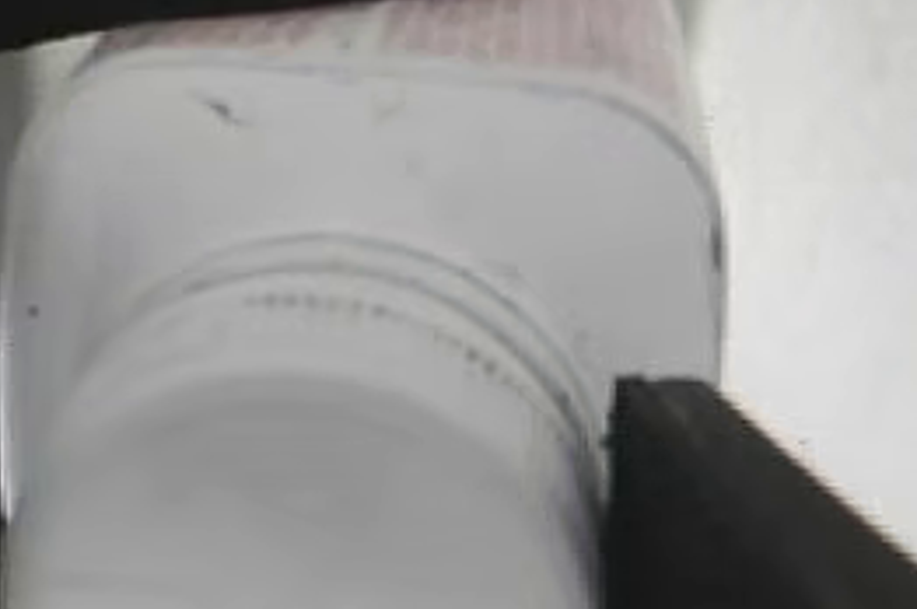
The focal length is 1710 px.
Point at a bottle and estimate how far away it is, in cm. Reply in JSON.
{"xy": [344, 260], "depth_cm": 11.7}
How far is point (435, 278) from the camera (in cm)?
11.7
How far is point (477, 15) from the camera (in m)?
0.15
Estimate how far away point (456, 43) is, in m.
0.14
